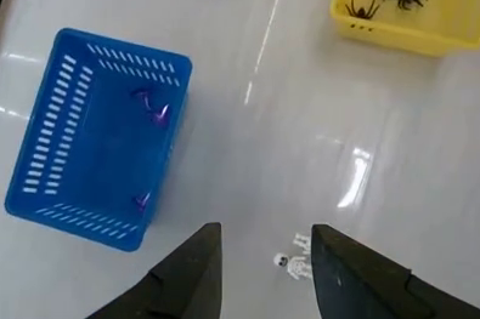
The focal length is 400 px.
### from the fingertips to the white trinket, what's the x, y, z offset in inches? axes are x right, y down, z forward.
(1.7, 2.4, 8.6)

